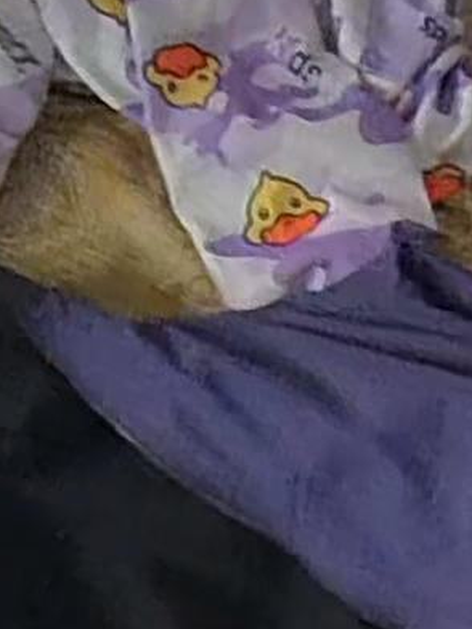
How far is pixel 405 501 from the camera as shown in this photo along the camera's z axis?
52.6 centimetres

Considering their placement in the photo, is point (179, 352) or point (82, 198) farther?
point (82, 198)

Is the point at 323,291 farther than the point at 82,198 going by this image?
No

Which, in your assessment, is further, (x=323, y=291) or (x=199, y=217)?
(x=199, y=217)

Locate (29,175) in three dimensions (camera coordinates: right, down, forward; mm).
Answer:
(-125, -85, 694)

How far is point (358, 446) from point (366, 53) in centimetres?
28.9

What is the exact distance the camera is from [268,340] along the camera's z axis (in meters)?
0.56

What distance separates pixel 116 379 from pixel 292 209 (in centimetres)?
16.8

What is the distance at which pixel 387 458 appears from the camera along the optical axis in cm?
52.5

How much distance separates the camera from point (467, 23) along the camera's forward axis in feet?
2.45

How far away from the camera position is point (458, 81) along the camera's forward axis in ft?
2.32

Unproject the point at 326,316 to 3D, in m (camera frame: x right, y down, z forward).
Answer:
(0.046, 0.001, 0.577)

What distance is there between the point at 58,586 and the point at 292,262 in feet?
0.70

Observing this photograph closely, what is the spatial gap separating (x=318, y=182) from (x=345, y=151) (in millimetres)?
25

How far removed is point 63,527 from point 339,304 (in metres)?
0.18

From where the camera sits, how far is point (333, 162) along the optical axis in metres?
0.66

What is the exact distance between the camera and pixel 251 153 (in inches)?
26.26

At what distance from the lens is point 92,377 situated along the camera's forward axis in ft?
1.83

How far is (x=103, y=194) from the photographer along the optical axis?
691 mm

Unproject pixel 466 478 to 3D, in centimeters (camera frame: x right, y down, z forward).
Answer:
(10.7, 7.6, 52.0)

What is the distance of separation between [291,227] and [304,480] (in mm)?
169
